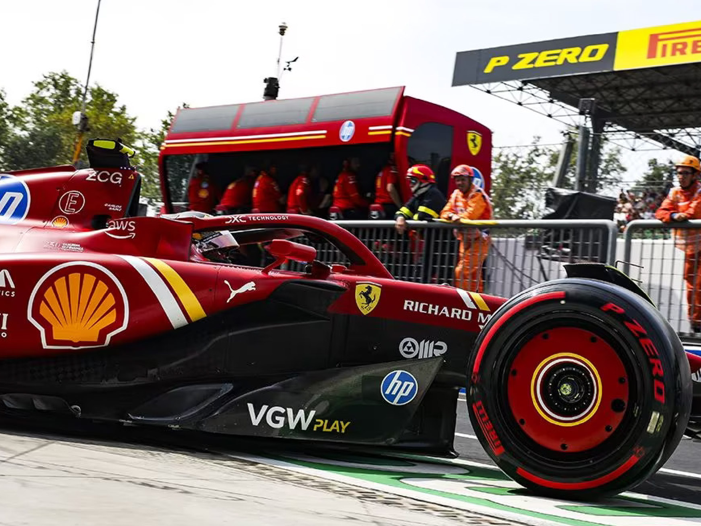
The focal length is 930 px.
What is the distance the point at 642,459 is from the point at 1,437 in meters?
2.70

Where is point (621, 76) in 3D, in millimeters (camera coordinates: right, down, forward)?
(5771, -3968, 19648)

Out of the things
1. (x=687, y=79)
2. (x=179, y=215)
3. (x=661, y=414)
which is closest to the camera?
(x=661, y=414)

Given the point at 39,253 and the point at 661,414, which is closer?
the point at 661,414

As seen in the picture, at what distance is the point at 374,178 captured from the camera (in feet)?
43.7

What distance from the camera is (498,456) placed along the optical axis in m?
3.68

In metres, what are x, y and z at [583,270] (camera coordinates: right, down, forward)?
(1.02, 0.03, 4.04)

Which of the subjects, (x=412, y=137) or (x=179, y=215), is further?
(x=412, y=137)

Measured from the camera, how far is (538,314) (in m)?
3.65

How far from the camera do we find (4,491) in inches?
108

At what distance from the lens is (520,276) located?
781 centimetres

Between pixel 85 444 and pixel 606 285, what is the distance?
2353 mm

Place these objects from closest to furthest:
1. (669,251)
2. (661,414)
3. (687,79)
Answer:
1. (661,414)
2. (669,251)
3. (687,79)

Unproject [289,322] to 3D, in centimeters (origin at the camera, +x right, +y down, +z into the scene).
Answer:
(-29, 28, 450)

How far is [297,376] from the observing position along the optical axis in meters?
4.36

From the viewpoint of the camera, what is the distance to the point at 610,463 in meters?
3.44

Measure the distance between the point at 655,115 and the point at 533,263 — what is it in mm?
14790

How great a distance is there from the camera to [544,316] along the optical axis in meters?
3.65

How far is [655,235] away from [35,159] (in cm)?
4681

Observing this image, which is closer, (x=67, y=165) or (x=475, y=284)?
(x=67, y=165)

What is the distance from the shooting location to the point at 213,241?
5.09 m

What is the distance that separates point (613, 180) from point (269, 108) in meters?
5.75

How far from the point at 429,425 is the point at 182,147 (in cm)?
1259
